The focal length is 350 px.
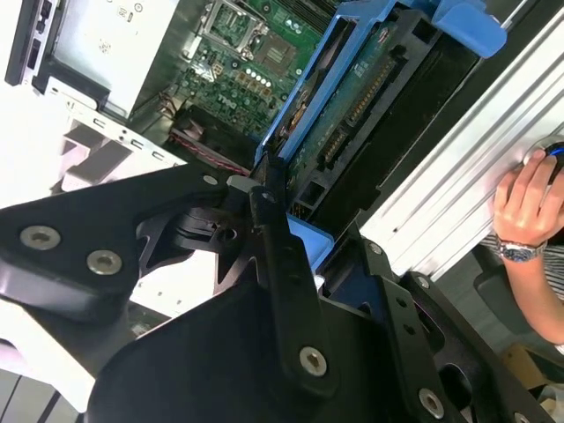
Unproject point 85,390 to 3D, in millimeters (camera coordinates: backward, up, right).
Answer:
(-63, -33, -35)

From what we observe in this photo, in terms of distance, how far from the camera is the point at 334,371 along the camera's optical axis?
6.6 centimetres

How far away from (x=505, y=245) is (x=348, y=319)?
59.8 cm

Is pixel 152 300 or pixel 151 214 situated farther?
pixel 152 300

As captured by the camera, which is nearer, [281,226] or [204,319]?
[204,319]

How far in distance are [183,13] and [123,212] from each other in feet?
0.994

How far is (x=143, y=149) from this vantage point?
0.334 m

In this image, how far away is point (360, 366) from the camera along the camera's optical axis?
0.258 ft

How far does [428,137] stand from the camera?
1.061 feet

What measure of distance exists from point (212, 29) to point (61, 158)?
0.305 m

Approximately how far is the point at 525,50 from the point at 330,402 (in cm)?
54.4

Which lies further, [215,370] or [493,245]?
[493,245]

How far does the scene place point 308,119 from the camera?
0.503ft

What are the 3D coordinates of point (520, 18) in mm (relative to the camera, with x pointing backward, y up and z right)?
(-277, 153, 192)

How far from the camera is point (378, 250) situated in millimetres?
131

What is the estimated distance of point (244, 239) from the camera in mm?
116

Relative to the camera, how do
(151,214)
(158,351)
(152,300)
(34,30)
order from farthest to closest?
(152,300) → (34,30) → (151,214) → (158,351)

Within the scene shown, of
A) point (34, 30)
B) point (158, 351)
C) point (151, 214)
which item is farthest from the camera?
point (34, 30)

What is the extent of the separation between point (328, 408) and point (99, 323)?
0.047m

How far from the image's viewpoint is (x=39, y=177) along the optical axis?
1.784 feet

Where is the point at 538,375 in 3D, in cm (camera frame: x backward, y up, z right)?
(-178.1, -86.2, 133.2)

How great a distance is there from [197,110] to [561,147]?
495 millimetres

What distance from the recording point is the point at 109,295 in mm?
66
